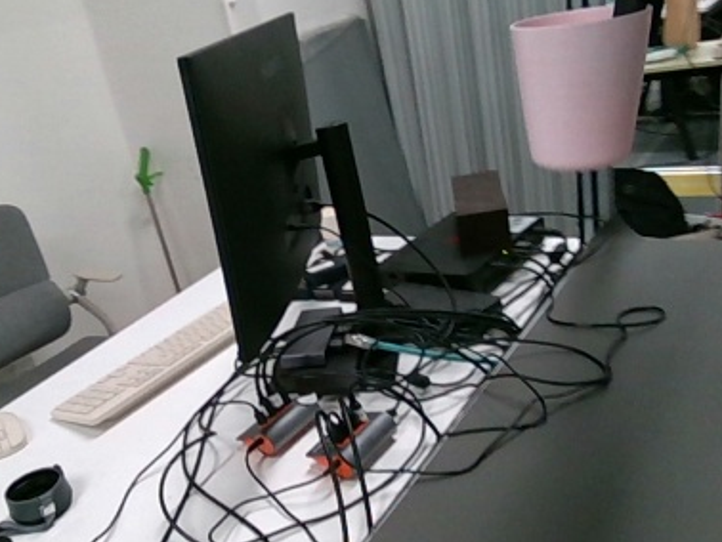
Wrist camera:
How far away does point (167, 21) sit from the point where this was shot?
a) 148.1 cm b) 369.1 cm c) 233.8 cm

c) 233.8 cm

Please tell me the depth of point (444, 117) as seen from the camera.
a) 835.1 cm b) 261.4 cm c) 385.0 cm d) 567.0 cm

b) 261.4 cm

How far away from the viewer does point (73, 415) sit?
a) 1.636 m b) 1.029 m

b) 1.029 m

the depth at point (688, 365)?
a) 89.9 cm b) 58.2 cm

a) 89.9 cm

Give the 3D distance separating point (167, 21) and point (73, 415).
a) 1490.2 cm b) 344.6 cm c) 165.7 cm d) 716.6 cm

c) 165.7 cm

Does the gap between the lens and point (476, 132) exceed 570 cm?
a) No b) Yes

a) No

